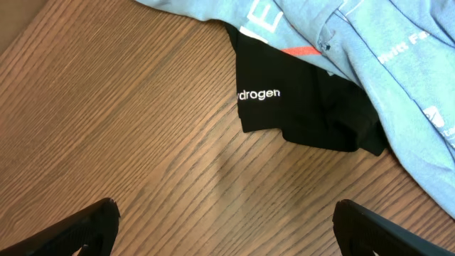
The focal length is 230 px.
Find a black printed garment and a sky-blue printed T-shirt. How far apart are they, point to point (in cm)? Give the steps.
Black printed garment: pixel (298, 107), depth ≈ 21.5 cm
Sky-blue printed T-shirt: pixel (398, 64), depth ≈ 18.7 cm
Offset in the image plane ≈ 8.0 cm
Depth offset = 21.5 − 18.7 = 2.8 cm
Distance = √(offset in the image plane² + depth offset²) = √(8.0² + 2.8²) = 8.5 cm
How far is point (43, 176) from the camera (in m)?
0.274
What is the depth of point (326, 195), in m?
0.217
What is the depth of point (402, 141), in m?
0.190
